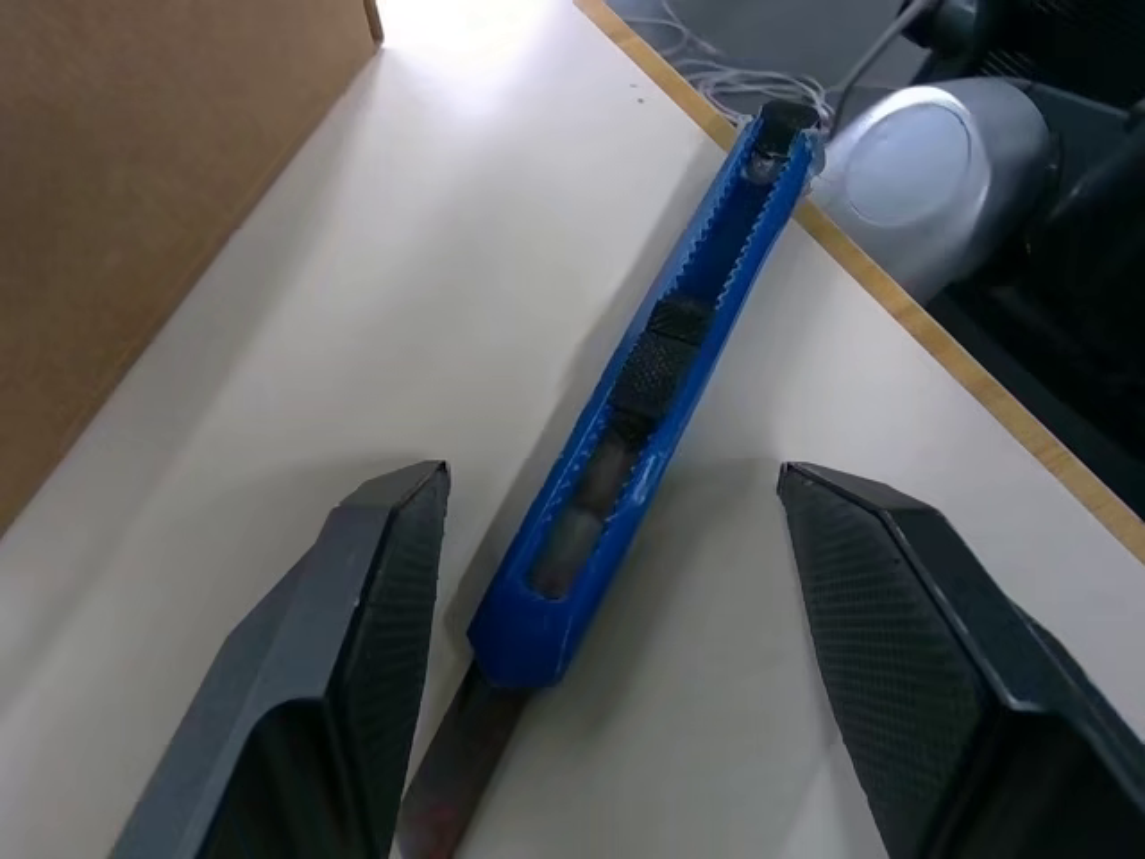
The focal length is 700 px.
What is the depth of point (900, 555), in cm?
7.2
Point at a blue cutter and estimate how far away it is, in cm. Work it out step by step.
Location: (555, 577)
Opposite edges: (559, 458), (648, 504)
Span in the image = sqrt((648 - 559)^2 + (504 - 458)^2) = 100 px
Physical span ≈ 1.4 cm
Depth = focal length * physical span / span in the image = 700 * 1.4 / 100 = 9.8 cm
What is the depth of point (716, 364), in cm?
11.4
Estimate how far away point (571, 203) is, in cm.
12.9
